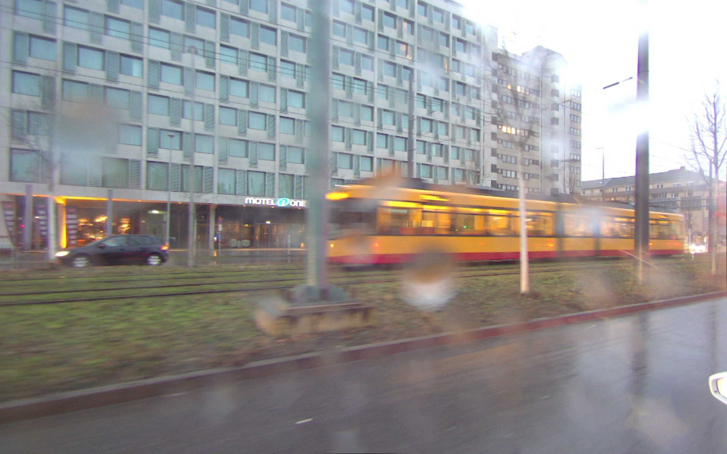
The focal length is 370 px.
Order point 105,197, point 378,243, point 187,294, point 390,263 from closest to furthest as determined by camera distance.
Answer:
1. point 187,294
2. point 378,243
3. point 390,263
4. point 105,197

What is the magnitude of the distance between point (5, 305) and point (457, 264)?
13.0 m

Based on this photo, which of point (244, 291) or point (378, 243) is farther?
point (378, 243)

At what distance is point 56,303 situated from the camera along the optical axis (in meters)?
6.55

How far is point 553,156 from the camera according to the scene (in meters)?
75.8

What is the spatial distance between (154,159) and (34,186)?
8.39 m

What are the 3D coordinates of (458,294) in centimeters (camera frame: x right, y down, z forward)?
(207, 141, 839)

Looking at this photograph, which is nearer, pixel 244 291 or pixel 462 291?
pixel 244 291

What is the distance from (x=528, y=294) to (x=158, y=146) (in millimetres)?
33597

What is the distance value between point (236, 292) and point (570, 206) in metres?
18.1

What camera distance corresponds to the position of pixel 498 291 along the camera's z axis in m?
8.50

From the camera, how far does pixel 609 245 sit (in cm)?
2164

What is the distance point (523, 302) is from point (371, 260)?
6.88m

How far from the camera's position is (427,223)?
14.5 meters

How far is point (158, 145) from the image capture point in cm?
3267

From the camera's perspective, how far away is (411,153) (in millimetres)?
46092

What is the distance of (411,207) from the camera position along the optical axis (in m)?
14.1

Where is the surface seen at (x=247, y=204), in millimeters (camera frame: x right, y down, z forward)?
(-12192, -2456, 38278)

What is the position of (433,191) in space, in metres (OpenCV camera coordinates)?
(2.68, -1.48, 14.90)

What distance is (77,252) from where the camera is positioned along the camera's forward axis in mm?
14664

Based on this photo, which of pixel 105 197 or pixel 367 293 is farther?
pixel 105 197

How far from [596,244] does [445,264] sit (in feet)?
36.5

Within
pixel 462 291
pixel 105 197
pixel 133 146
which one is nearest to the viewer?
pixel 462 291
